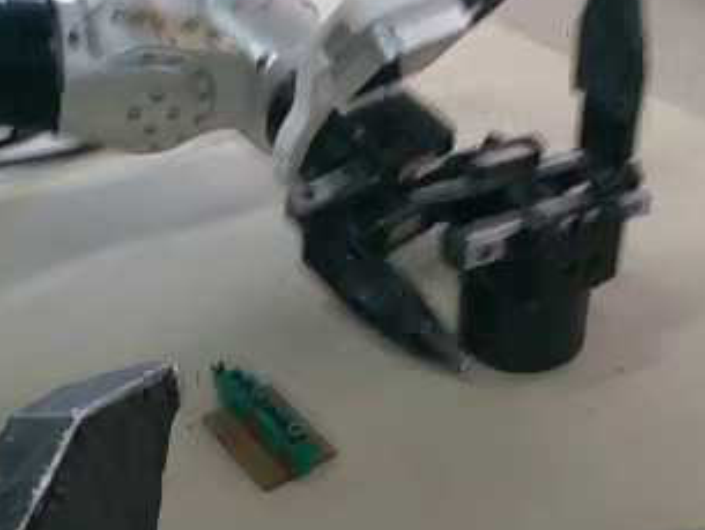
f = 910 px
**Question:** Is the point at (243, 174) less than 10 in out from the lens? (Y/N)
**Answer:** N

**Question:** The point at (146, 447) or the point at (58, 49): which one is nearer the camera?
**Answer:** The point at (146, 447)

**Question:** The point at (523, 260) closer than the point at (158, 234)? (Y/N)
**Answer:** Y

**Question:** Need depth of the point at (454, 167) from the camera.
**Answer:** 12.1 in

**Question:** How much distance separates the camera from the point at (352, 295)?
**Answer:** 12.9 in

**Question:** I'm wondering how far the point at (243, 174) is from the point at (352, 295).
**Answer:** 5.5 in

